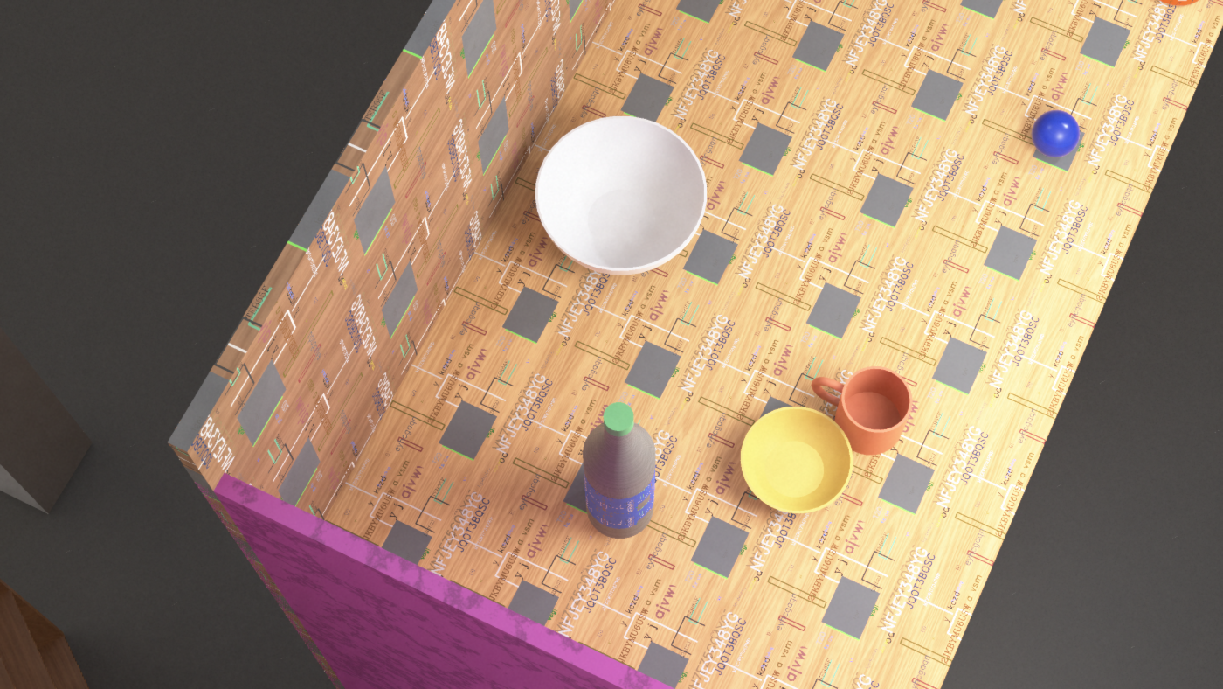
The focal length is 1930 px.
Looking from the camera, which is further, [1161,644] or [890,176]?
[1161,644]

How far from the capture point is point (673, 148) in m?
2.280

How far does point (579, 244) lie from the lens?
2283 mm

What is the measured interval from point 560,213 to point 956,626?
659 mm

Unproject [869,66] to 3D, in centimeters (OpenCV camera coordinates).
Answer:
(31.8, -34.3, 238.4)

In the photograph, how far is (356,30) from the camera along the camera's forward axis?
342.4cm

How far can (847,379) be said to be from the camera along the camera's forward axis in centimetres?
214.8

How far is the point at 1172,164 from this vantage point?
3.312 m

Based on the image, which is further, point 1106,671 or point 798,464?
point 1106,671

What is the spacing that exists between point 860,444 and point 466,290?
0.496 m

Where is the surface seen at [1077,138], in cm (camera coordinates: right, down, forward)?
(55.4, -24.5, 230.0)

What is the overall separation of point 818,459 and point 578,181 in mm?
441

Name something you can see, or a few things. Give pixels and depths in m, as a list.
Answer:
- mug [869,407]: 2.215 m

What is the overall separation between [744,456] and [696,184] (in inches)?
13.12

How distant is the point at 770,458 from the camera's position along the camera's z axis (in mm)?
2193

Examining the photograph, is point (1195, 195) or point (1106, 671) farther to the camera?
point (1195, 195)

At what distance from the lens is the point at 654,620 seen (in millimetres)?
2130

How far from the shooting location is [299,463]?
6.557 feet
